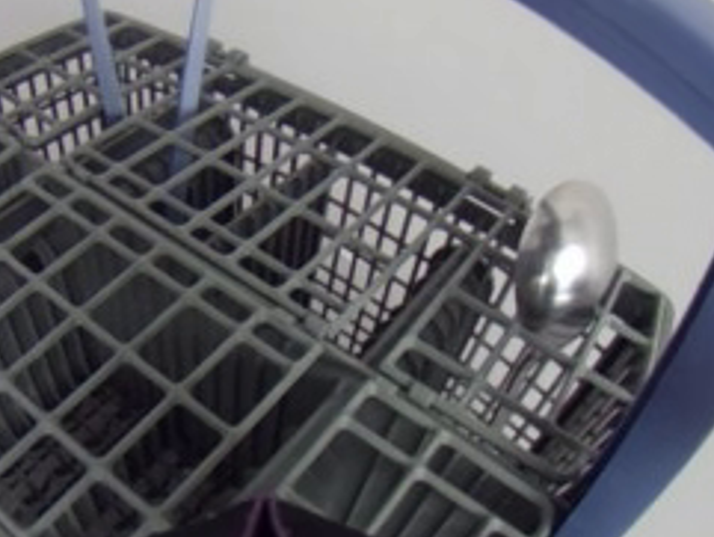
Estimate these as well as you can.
Relative to the camera, is the surface at (502, 200) nearer than the surface at (291, 360)?
Answer: no
For this image, determine the depth of the surface at (549, 37). Round it. Write numbers in words.
Answer: fifty-five centimetres
Report the depth value at the surface at (653, 425). Round it. Write numbers in words.
Answer: nine centimetres
